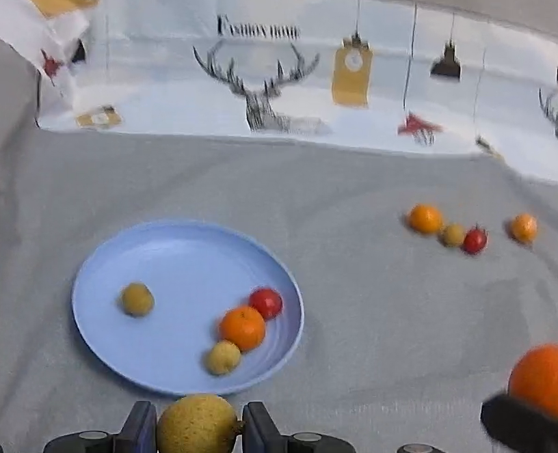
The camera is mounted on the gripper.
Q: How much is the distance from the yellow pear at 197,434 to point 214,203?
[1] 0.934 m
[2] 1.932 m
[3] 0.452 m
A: [3] 0.452 m
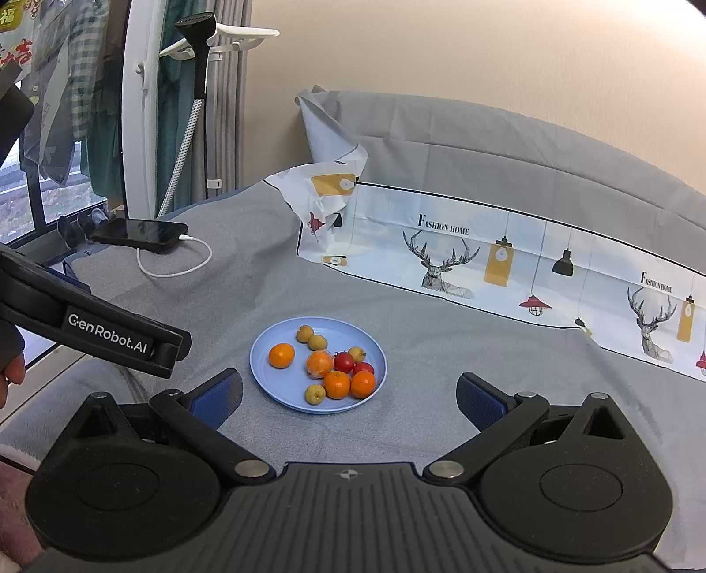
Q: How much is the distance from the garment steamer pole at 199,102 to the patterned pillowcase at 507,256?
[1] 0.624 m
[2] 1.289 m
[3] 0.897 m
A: [3] 0.897 m
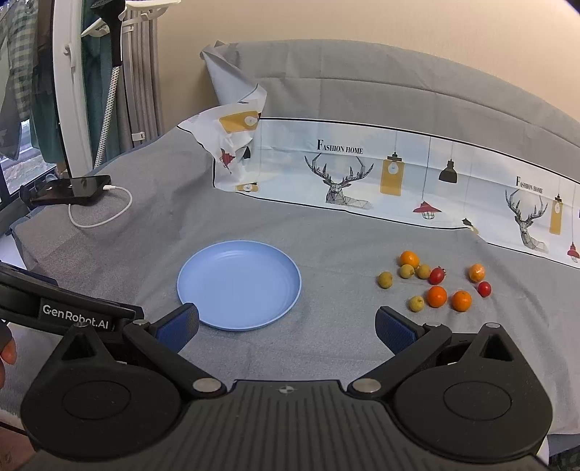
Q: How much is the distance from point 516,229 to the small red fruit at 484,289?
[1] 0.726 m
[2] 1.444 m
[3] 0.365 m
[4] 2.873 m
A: [3] 0.365 m
